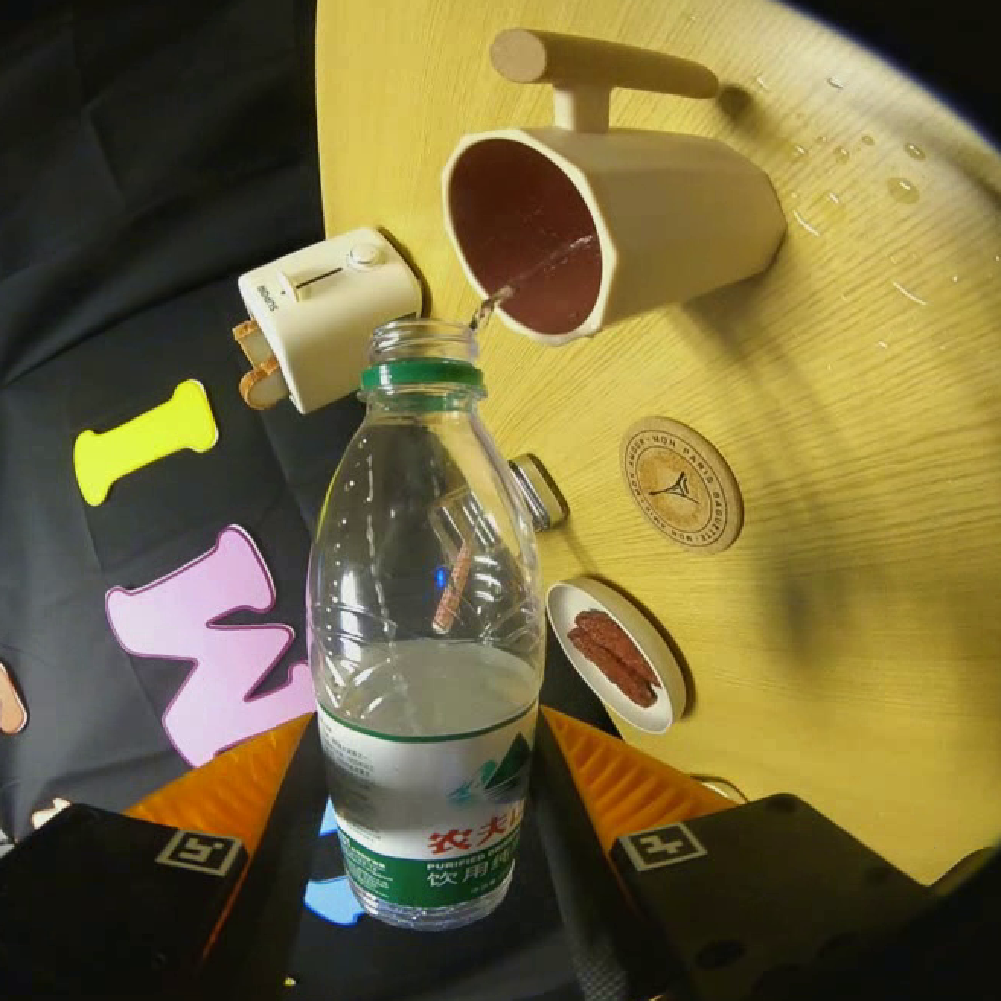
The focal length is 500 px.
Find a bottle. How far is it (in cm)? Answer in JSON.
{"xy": [425, 617], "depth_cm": 10.2}
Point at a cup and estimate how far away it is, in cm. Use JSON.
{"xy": [613, 229], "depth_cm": 9.0}
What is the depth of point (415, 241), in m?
0.393
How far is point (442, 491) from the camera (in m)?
0.105
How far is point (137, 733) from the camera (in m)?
0.595
